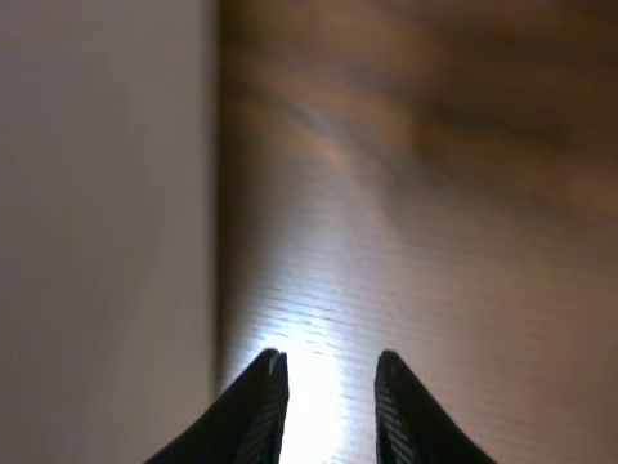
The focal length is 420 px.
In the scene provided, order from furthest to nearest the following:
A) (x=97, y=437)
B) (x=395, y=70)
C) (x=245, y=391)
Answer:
(x=97, y=437) → (x=395, y=70) → (x=245, y=391)

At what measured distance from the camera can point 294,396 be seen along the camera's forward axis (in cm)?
17.2

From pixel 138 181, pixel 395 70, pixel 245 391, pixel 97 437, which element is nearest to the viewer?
pixel 245 391

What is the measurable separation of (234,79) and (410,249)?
0.086 meters

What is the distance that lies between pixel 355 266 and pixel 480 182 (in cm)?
5.3

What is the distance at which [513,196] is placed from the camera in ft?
0.466

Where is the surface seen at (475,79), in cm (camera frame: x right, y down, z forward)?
(5.5, -5.0, 13.5)

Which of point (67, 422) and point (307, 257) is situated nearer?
point (307, 257)

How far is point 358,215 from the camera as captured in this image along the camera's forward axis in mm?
151

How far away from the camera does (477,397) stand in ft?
0.530

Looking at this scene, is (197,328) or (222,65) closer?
(222,65)

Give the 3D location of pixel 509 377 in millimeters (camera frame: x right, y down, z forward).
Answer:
(77, 56, 158)

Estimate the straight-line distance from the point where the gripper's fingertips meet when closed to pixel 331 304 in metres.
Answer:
0.066

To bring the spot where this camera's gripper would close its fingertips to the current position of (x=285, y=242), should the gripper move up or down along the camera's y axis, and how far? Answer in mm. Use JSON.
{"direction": "up", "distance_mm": 30}

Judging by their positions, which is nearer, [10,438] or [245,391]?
[245,391]

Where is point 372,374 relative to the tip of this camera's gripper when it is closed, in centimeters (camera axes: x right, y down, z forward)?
(2.2, 2.2, 7.0)

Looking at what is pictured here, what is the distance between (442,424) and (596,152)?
11.9cm

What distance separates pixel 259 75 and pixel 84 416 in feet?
0.545

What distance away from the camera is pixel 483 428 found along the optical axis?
6.46 inches

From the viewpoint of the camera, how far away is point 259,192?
15.4 centimetres

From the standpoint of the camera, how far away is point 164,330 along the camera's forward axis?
6.84 inches

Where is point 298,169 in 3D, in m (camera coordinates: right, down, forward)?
(-0.004, -0.022, 0.150)

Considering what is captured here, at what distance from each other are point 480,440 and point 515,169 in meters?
0.109

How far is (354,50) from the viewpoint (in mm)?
138

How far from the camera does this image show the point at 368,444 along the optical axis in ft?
0.568

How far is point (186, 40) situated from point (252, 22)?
0.024 meters

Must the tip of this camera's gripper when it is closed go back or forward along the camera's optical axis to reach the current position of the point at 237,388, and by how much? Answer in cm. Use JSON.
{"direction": "back", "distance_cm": 1.9}
